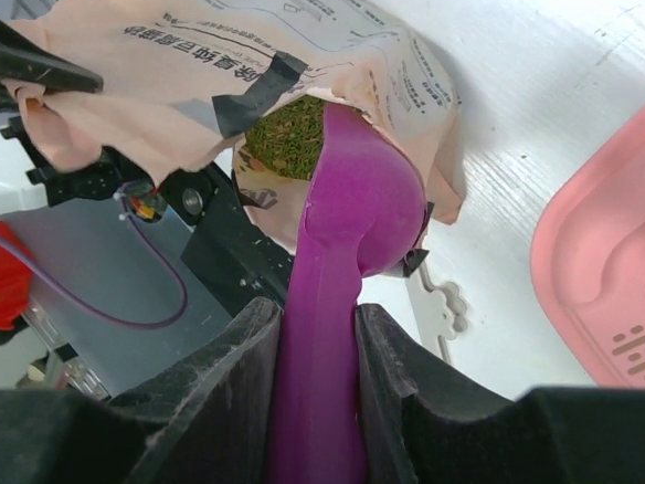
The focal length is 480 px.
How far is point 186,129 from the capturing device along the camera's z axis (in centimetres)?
19.2

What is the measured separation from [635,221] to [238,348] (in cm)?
21.5

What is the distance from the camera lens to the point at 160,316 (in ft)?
2.135

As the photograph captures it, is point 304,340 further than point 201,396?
Yes

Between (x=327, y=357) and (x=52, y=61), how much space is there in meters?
0.172

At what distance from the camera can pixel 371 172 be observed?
0.179 meters

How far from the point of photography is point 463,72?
351mm

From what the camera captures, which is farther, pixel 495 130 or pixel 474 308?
pixel 474 308

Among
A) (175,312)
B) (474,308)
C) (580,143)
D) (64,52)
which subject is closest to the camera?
(64,52)

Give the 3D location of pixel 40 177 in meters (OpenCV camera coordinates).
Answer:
(-0.248, -0.057, 0.417)

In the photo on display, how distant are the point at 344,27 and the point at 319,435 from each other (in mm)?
244

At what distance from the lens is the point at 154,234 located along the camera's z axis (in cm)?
60.5

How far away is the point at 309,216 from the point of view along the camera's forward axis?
16.4 centimetres

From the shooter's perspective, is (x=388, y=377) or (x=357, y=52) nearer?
(x=388, y=377)

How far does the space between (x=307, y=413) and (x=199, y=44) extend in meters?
0.203

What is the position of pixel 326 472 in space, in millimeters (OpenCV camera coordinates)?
(1, 47, 97)

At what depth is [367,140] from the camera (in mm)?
191

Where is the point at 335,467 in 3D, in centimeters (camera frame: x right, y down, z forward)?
(0.3, 4.7, 9.7)

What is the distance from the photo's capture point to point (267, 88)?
0.717 feet

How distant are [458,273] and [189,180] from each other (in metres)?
0.311

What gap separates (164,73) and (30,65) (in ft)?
0.183

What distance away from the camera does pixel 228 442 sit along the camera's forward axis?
66 millimetres

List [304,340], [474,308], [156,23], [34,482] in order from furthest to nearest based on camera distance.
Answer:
[474,308] > [156,23] > [304,340] > [34,482]
